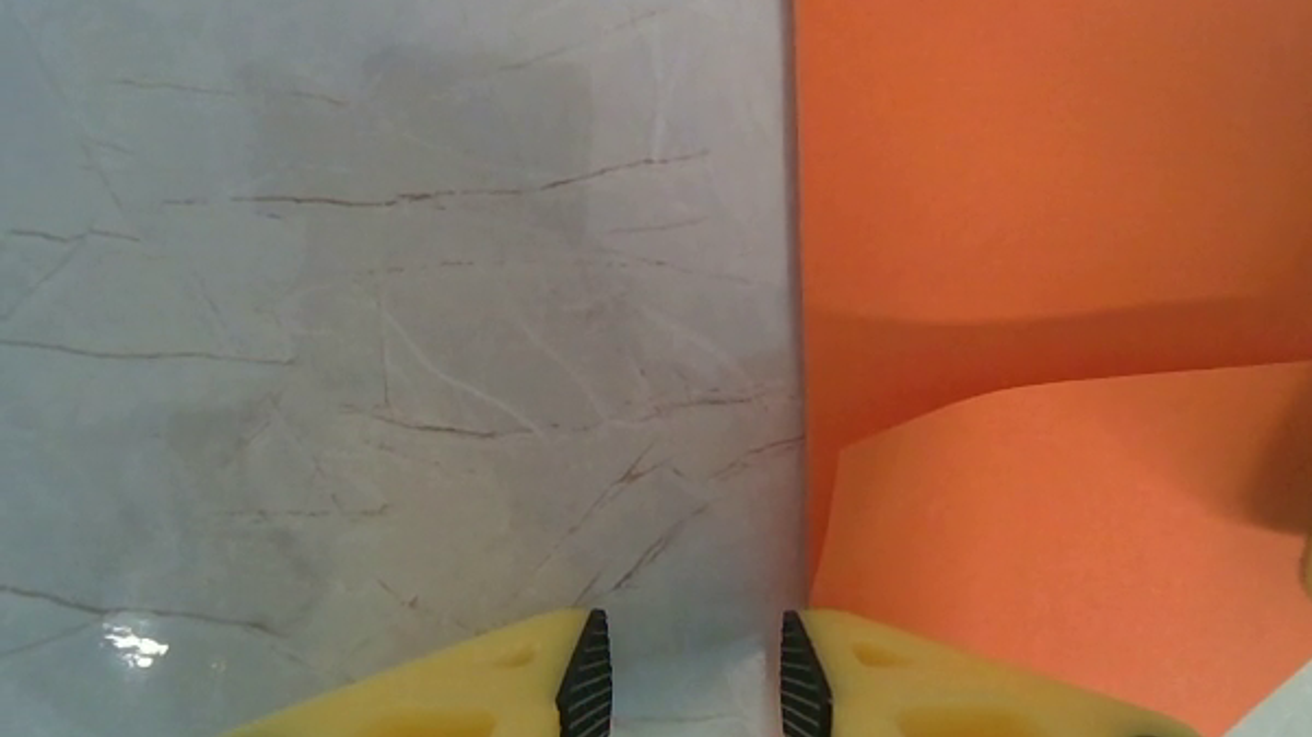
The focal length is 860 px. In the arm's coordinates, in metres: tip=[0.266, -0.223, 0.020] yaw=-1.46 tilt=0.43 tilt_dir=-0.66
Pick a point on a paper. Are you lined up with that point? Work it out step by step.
Paper: at (1094, 130)
Spot straight below the gripper: (683, 635)
Gap right in the image ≈ 0.046 m
Gap up in the image ≈ 0.056 m
Image right, in the arm's axes = (cos(yaw), sin(yaw)) = (cos(-1.46), sin(-1.46)) = (0.111, -0.994)
Image up, in the arm's axes = (-sin(yaw), cos(yaw)) = (0.994, 0.111)
Move = gap right * image right + gap up * image up = 0.046 * (0.111, -0.994) + 0.056 * (0.994, 0.111) = (0.061, -0.040) m
Target = tip + move = (0.266, -0.223) + (0.061, -0.040) = (0.327, -0.263) m
Distance to move = sqrt(0.061^2 + (-0.040)^2) = 0.073 m
Lined up (within 0.02 m)? 0.073 >= 0.02, so no
